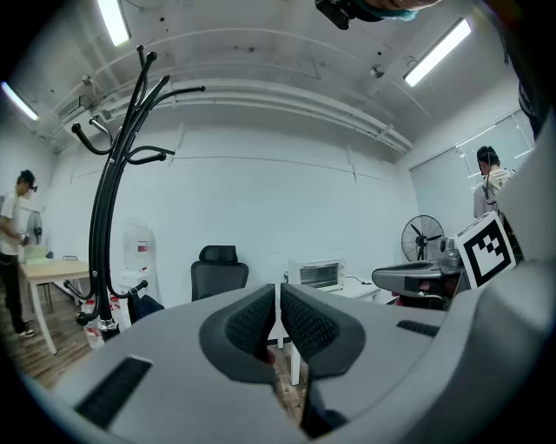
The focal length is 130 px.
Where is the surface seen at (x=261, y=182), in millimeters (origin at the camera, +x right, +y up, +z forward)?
(-197, 439, 1489)

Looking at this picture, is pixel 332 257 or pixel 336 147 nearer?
pixel 332 257

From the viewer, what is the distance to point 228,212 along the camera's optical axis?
135.8cm

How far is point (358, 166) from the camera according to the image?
187.4cm

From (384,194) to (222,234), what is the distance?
100.97 inches

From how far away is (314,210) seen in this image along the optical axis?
5.096 ft

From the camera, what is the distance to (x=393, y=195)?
1.960 meters

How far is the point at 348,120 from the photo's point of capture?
139.2cm

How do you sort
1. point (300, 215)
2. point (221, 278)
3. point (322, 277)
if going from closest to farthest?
point (322, 277) < point (221, 278) < point (300, 215)

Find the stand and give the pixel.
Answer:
[108, 226]

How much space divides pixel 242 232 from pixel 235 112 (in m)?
1.822

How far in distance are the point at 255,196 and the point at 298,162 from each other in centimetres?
74.3

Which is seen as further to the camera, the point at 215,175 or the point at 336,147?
the point at 336,147

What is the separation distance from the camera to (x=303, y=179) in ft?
5.281

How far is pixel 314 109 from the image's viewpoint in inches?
50.65

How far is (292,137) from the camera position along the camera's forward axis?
5.617ft

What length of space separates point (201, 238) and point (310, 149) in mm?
1823

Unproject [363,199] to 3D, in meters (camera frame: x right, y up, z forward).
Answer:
(1.287, 0.318, 1.765)
